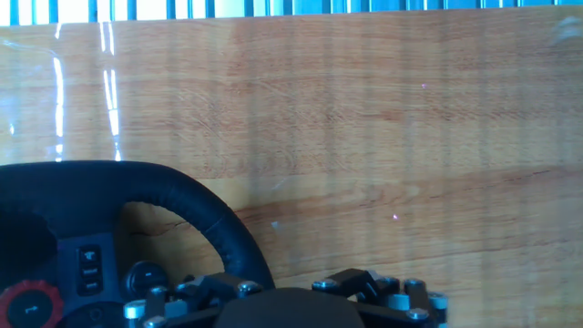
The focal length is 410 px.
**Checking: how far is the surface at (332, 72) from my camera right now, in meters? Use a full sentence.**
The camera sees the surface at (332, 72) at a depth of 0.423m.

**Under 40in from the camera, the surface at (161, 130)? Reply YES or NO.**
YES.

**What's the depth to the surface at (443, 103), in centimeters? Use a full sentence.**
The surface at (443, 103) has a depth from the camera of 42.6cm.

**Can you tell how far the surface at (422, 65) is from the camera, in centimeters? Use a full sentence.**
The distance between the lens and the surface at (422, 65) is 42.6cm.

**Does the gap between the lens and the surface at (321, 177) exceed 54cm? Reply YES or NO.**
NO.

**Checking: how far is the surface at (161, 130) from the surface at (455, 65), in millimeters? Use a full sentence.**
The surface at (161, 130) and the surface at (455, 65) are 310mm apart.

